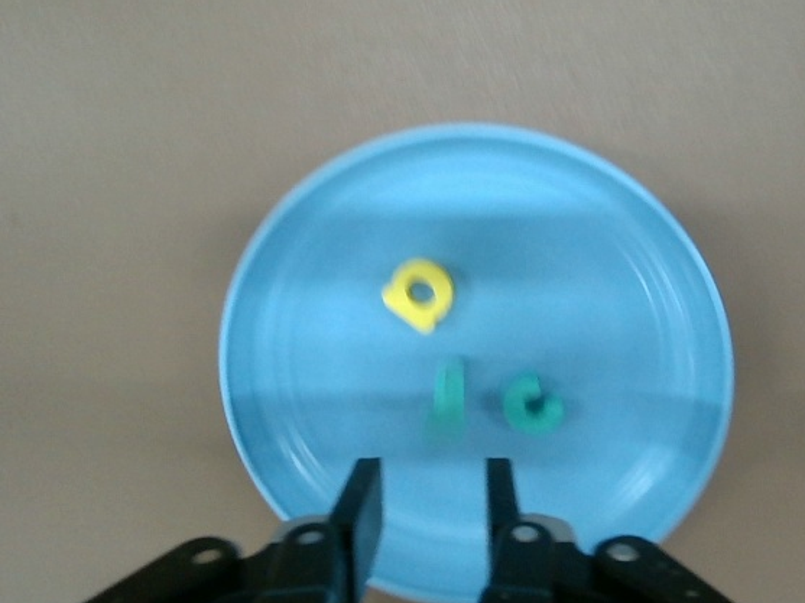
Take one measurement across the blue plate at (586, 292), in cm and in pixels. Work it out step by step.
Physical span ≈ 19.3 cm
Opposite edges: (236, 440), (707, 271)
Span in the image = sqrt((707 - 236)^2 + (440 - 271)^2) = 500 px
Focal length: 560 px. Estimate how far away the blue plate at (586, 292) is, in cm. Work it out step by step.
Depth = focal length * physical span / span in the image = 560 * 19.3 / 500 = 21.6 cm
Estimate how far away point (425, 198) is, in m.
0.215
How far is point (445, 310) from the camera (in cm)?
22.4
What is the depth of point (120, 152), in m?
0.228
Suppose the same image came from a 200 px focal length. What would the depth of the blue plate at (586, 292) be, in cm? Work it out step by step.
Depth = focal length * physical span / span in the image = 200 * 19.3 / 500 = 7.7 cm
